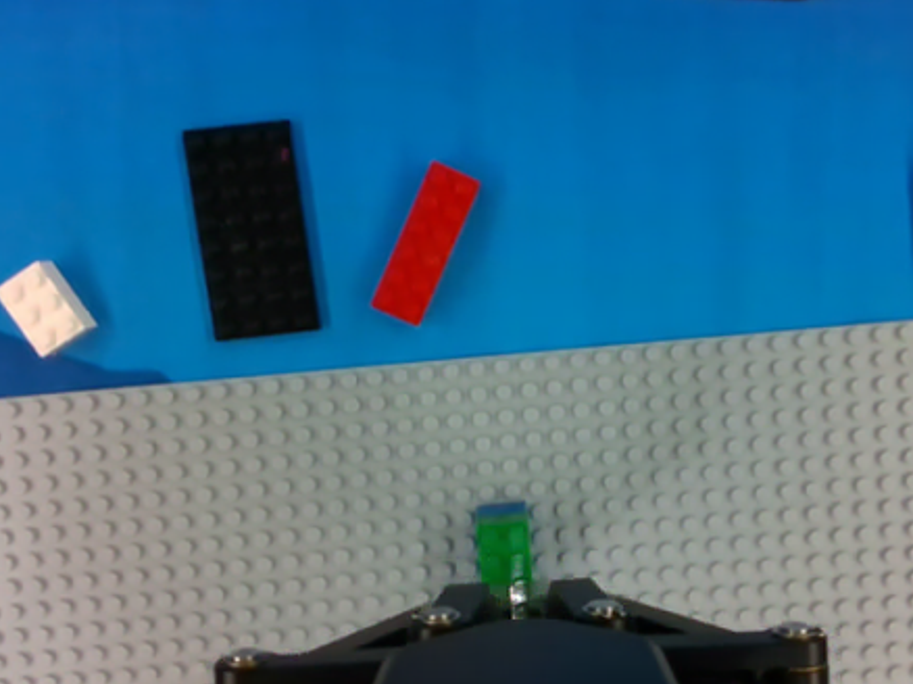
Using the grey baseplate as the anchor, which vertical direction in the image is the white Lego block at (38,301)? Answer up or down.
up
Does the white Lego block at (38,301) measure under 8 millimetres across? Write 1 for yes and 0 for no.
0
